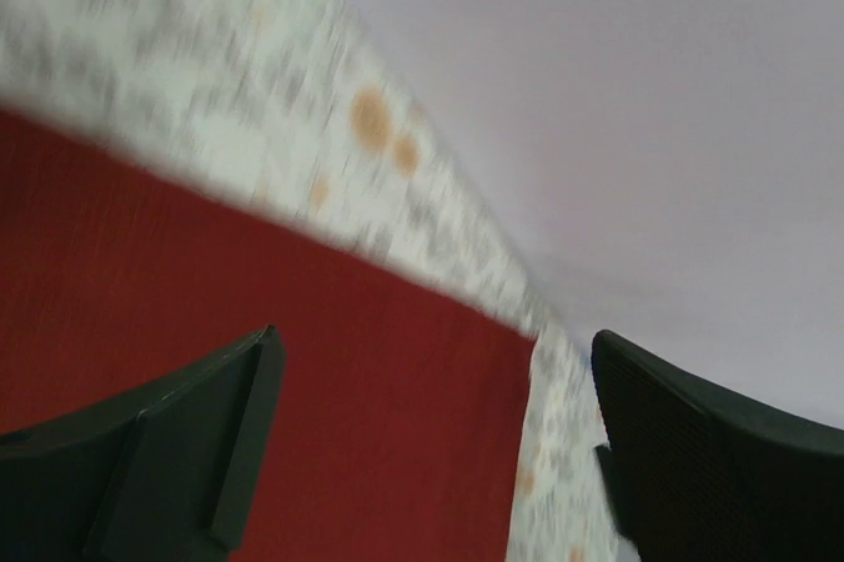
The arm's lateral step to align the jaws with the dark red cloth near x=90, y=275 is 13.2 cm to the left.
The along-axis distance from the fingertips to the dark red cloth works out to 4.7 cm.
